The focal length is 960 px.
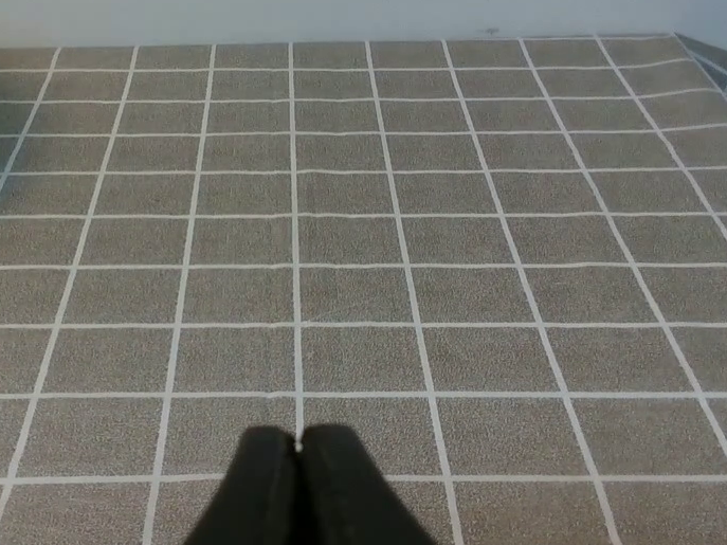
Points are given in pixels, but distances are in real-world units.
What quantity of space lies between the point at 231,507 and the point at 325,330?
0.280 m

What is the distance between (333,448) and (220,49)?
0.506 metres

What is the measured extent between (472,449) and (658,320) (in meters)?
0.103

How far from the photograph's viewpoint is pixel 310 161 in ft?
1.562

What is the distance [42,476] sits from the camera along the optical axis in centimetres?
30.8

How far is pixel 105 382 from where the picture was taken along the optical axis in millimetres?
346

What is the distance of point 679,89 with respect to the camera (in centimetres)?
54.0

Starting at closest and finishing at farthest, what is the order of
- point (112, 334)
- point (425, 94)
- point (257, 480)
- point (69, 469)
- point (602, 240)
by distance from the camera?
1. point (257, 480)
2. point (69, 469)
3. point (112, 334)
4. point (602, 240)
5. point (425, 94)

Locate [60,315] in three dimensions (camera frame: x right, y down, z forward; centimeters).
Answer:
(-12.1, 1.8, 37.6)

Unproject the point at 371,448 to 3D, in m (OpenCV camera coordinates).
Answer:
(0.003, 0.059, 0.325)

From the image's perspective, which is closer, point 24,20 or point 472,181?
point 472,181

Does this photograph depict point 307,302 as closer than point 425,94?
Yes

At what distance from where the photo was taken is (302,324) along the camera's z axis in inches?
14.76

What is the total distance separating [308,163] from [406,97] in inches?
3.42

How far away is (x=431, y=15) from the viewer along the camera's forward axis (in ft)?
1.926

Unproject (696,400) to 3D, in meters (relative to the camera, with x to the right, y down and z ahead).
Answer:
(0.114, 0.044, 0.347)

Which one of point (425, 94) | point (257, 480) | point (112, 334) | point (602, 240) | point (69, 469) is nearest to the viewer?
point (257, 480)

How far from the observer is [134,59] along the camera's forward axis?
0.569m

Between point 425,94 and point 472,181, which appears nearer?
point 472,181

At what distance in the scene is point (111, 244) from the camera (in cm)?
41.5

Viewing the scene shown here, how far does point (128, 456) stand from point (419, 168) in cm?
21.8

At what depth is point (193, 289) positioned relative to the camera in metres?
0.391

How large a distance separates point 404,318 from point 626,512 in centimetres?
11.2
